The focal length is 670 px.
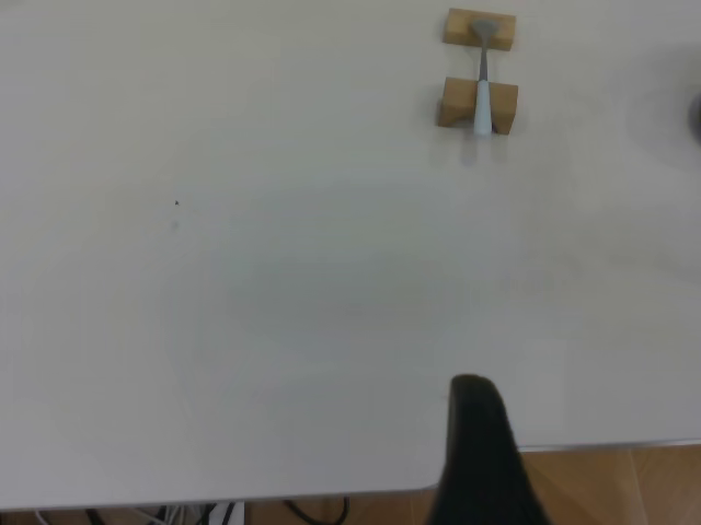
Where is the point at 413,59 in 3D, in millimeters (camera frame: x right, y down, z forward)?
(49, -188, 599)

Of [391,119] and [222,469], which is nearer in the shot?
[222,469]

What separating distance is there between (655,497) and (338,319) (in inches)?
39.01

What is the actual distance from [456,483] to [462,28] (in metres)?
0.56

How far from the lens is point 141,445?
45.9 centimetres

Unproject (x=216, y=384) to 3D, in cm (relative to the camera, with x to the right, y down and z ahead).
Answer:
(-10.0, 8.1, 47.6)

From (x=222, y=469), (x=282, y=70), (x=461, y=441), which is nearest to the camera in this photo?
(x=461, y=441)

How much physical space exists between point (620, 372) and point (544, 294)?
75mm

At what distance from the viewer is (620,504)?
122.3 centimetres

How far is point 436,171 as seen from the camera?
550mm

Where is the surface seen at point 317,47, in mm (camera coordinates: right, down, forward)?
(-37, -201, 607)

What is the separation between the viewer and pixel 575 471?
4.062 feet

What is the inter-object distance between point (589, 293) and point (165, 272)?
319mm

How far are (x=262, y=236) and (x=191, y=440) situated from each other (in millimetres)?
162

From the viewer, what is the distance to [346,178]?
548mm

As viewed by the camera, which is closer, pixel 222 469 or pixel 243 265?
pixel 222 469

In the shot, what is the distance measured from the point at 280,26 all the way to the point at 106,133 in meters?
0.18

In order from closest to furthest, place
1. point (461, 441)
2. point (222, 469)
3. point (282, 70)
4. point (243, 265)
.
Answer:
point (461, 441) → point (222, 469) → point (243, 265) → point (282, 70)

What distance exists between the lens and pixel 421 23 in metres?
0.62

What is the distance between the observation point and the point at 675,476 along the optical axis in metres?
1.23

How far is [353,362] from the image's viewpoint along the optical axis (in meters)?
0.48

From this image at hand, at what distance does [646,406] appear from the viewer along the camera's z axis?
18.38 inches

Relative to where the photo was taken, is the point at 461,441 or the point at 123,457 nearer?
the point at 461,441
